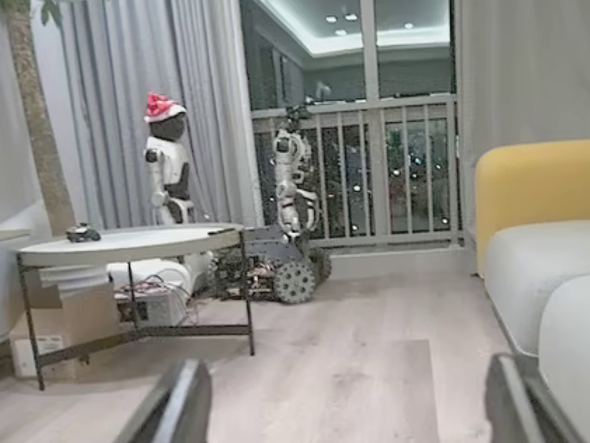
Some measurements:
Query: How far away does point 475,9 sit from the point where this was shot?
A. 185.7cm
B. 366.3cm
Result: B
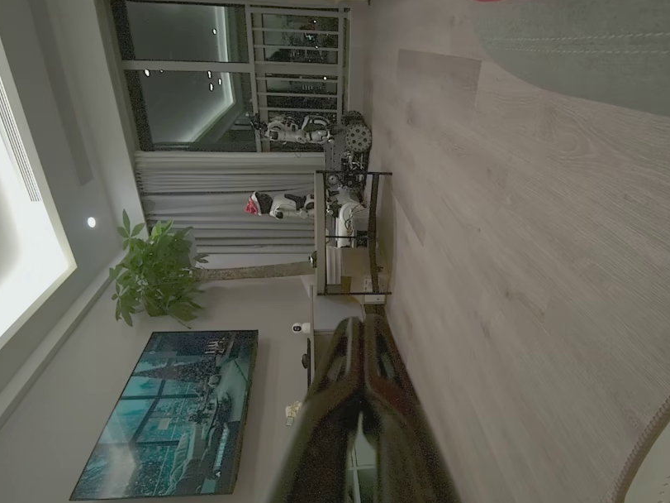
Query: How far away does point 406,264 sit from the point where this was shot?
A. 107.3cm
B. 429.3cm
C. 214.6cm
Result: C
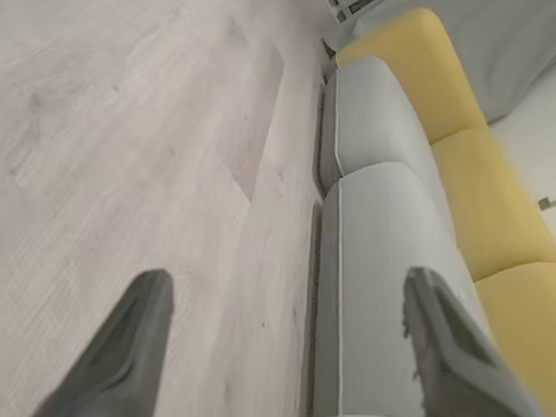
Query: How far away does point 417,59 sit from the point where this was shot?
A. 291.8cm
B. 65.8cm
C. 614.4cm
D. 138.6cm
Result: A
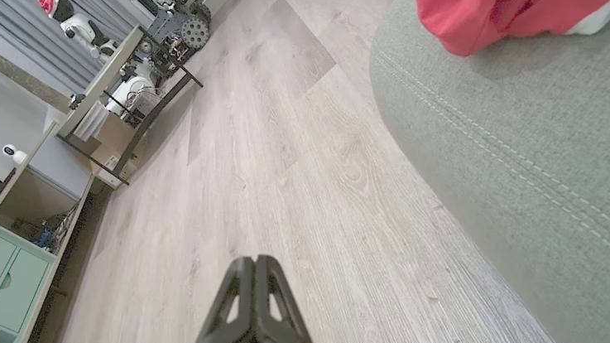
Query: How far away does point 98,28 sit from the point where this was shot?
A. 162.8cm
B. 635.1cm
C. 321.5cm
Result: C
